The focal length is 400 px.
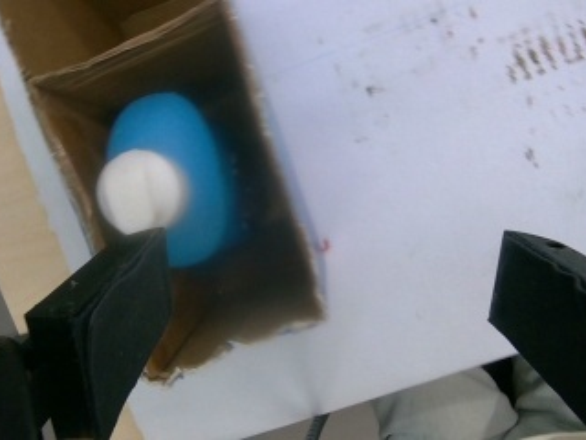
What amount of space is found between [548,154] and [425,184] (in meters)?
0.10

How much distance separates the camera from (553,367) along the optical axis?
0.251 feet

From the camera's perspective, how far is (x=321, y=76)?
0.33 m

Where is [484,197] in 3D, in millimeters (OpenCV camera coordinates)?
(162, -19, 336)

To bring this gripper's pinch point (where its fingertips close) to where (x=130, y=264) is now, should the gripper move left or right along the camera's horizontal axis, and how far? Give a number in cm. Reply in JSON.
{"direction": "left", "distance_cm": 4.1}

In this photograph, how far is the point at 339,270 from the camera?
0.35 m

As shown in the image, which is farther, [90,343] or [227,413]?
[227,413]

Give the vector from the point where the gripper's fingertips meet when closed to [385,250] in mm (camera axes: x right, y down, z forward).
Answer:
(70, 19, 229)

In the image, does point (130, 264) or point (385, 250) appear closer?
point (130, 264)

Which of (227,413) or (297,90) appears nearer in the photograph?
(297,90)

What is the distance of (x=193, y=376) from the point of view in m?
0.36

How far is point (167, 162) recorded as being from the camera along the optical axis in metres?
0.15

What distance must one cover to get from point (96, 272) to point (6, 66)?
1.271 ft

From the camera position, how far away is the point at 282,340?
0.35m

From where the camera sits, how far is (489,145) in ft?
1.09

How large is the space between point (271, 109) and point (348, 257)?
142 millimetres

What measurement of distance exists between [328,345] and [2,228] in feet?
1.08

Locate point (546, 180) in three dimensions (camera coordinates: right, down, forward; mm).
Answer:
(213, -33, 333)

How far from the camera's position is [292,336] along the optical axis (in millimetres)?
353

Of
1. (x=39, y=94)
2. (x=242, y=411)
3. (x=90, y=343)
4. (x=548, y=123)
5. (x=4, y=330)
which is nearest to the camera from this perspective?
(x=90, y=343)

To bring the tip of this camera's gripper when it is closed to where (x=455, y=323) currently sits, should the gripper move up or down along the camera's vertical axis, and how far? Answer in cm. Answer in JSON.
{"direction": "down", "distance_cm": 8.3}

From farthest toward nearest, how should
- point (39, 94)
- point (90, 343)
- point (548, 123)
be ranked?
point (548, 123)
point (39, 94)
point (90, 343)

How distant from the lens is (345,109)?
1.094 feet

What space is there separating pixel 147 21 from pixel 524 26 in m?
0.31

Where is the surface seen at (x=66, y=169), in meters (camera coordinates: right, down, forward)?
(-0.105, -0.023, 0.184)

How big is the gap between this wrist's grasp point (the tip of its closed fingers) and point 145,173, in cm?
7.4

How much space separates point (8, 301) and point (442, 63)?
458 millimetres
